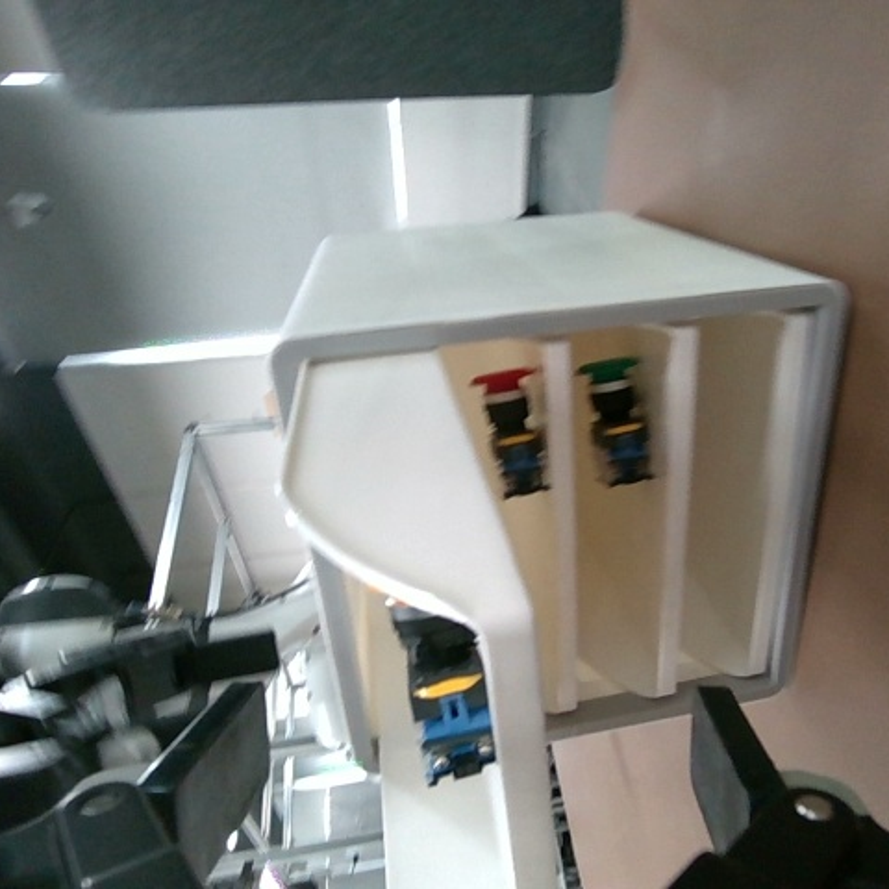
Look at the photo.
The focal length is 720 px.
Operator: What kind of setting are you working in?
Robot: A lab or workshop
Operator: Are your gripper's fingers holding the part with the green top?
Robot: No, the part with the green top is sitting inside the white box.
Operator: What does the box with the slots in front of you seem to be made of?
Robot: White plastic
Operator: Is the pointing axis of your fingers within 0.013 m of the spot located at column 463, row 558? Yes or no?
Robot: No
